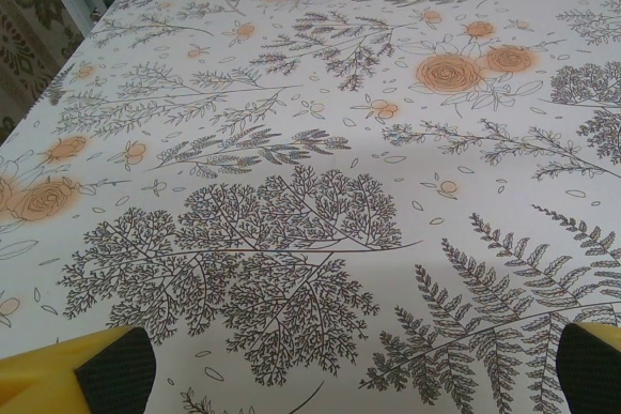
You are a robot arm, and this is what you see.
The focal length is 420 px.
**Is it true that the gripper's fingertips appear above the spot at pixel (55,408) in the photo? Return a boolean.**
True

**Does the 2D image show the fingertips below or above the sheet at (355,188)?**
Below

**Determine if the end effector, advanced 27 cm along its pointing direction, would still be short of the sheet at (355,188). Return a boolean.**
False

